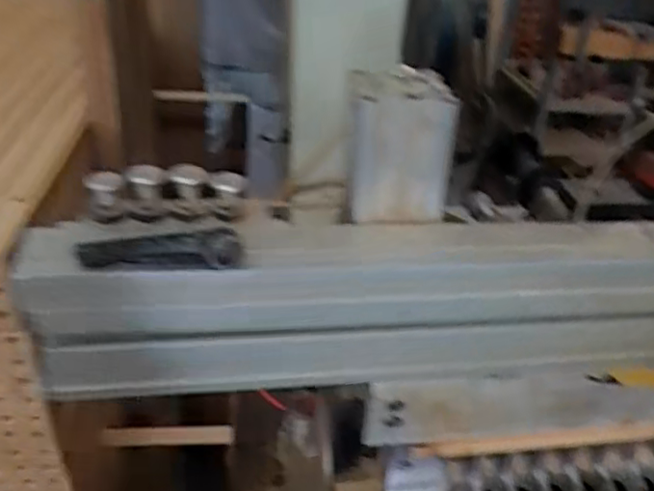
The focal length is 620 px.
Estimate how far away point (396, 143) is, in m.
0.391
